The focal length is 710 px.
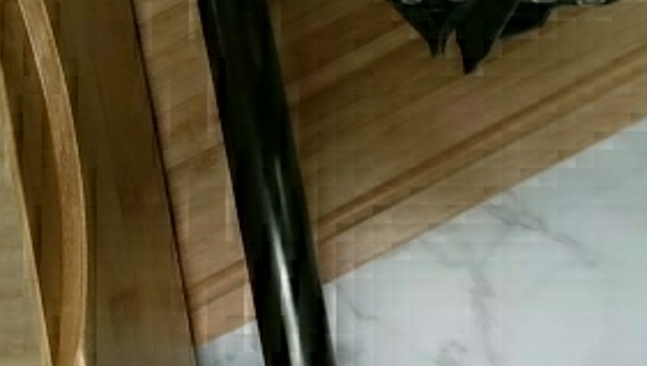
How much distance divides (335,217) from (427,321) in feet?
0.182

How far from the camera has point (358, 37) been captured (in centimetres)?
28.4

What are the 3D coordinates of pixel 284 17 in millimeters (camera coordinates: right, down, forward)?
(-16, -67, 287)

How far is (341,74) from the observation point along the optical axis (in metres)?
0.284

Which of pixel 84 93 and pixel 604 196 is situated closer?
pixel 84 93

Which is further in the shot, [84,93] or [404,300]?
[404,300]

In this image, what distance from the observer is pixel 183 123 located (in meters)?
0.287

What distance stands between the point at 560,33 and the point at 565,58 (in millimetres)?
10

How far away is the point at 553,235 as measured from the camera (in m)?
0.282

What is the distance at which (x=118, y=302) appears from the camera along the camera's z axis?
215 mm

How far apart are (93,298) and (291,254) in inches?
2.26

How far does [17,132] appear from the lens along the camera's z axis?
0.635ft

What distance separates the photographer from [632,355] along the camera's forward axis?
0.278 metres

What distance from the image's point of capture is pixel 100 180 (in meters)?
0.218

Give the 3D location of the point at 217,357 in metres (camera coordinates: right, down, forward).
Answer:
(-0.043, 0.071, 0.287)

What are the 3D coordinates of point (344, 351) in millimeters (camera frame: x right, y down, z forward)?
(8, 68, 287)

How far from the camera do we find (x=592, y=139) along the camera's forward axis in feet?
0.910

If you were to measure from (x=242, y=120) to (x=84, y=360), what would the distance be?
0.081m

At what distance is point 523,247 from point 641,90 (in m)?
0.075

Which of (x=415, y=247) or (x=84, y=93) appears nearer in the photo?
(x=84, y=93)

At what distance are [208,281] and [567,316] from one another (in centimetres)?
14.3
